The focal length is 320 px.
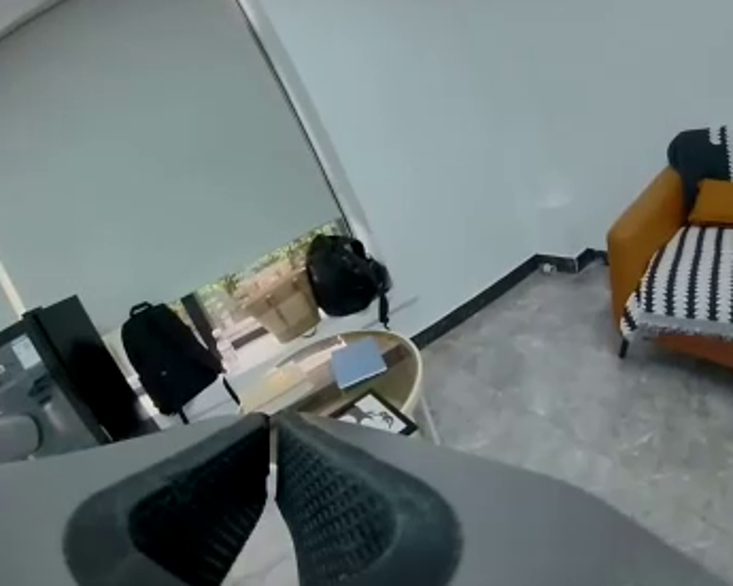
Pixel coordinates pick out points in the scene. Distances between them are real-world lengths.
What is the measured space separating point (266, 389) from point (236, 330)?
30.61 inches

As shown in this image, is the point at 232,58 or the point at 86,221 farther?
the point at 232,58

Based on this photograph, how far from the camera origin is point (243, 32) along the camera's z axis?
1.289 meters

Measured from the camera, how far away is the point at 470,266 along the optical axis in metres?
1.869

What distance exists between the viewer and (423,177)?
5.343ft

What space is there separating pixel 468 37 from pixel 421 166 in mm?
910

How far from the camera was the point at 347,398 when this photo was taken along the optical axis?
0.935 meters

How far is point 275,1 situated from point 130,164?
110.3 centimetres

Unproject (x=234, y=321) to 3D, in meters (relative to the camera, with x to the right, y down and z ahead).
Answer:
(-0.714, 0.172, 1.668)

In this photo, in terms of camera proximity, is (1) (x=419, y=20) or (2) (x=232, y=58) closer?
(2) (x=232, y=58)

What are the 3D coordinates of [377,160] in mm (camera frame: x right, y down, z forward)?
(72, -639, 1505)

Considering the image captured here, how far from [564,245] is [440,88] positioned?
118.2 cm

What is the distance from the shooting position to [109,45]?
99.8cm

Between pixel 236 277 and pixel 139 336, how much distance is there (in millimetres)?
594

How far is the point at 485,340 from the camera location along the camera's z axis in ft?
5.660

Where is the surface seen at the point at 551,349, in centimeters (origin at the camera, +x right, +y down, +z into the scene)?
(85.4, 26.5, 147.4)

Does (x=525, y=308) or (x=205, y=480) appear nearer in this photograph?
(x=205, y=480)

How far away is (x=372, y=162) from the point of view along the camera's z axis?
4.913 ft

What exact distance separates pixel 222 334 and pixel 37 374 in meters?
0.874

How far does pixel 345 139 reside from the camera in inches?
55.81

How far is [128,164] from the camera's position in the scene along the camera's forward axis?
1.198 meters
